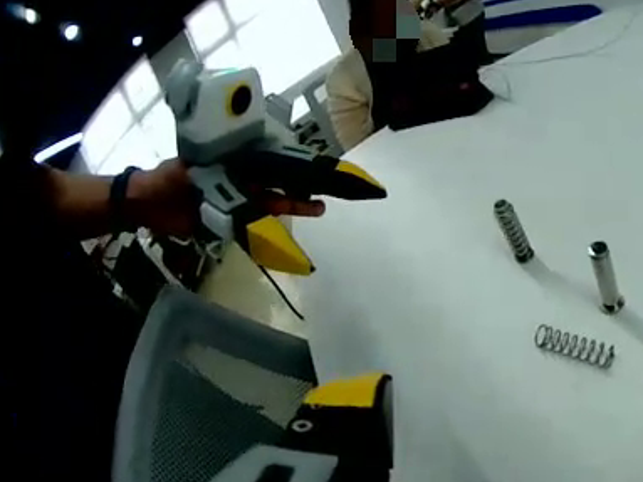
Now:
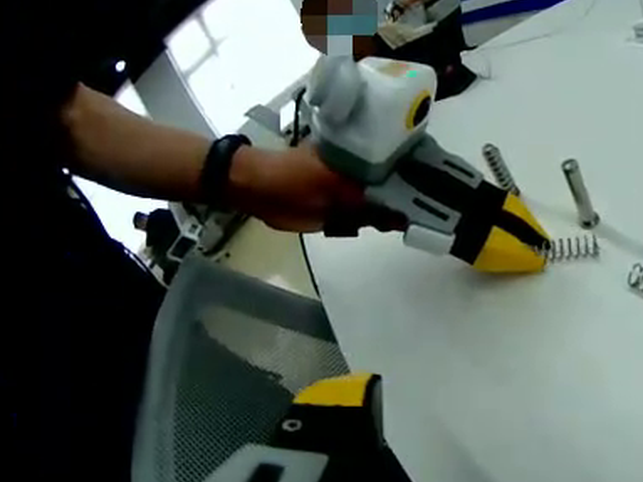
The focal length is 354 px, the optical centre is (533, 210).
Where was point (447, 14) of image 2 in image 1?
[470, 19]
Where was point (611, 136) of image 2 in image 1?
out of view
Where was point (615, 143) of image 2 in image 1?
out of view
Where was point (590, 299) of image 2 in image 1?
[605, 404]
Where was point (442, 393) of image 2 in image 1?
out of view
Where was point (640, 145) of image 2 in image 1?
out of view
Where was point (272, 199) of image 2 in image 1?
moved
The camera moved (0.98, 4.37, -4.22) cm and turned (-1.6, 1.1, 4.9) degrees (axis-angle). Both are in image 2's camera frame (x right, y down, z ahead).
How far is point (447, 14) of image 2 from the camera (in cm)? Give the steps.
In image 1: (470, 19)
Lens distortion: too large to triangulate
Depth ≈ 215.7 cm
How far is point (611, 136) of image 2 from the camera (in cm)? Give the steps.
In image 1: out of view, so can't triangulate
Depth ≈ 34.6 cm
